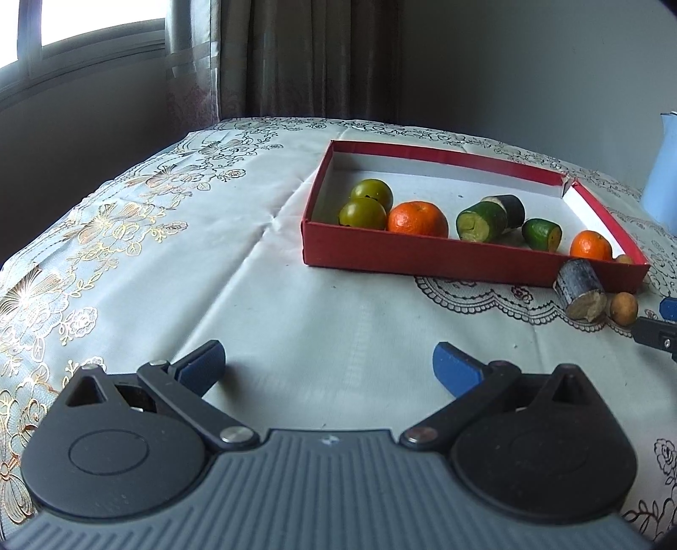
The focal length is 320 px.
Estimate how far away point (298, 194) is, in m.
0.30
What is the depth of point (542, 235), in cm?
21.4
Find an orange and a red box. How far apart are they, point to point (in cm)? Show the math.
Orange: at (417, 216), depth ≈ 20.0 cm
Red box: at (438, 176), depth ≈ 33.3 cm
Gap across the image ≈ 9.7 cm
Depth gap = 33.3 − 20.0 = 13.3 cm
Total distance = √(gap across the image² + depth gap²) = √(9.7² + 13.3²) = 16.5 cm
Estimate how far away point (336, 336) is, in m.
0.17
